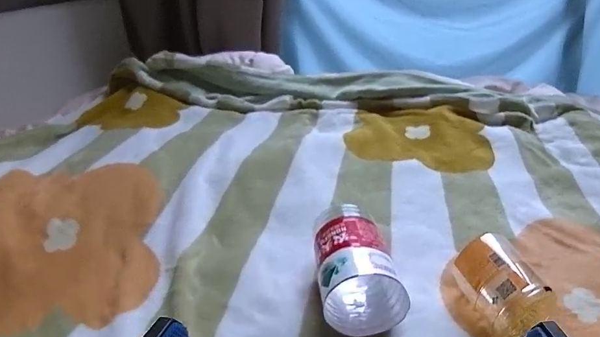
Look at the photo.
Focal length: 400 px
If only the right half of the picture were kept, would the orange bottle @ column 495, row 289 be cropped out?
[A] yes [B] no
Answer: B
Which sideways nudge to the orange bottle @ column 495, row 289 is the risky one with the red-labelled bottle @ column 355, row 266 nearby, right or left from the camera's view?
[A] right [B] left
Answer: B
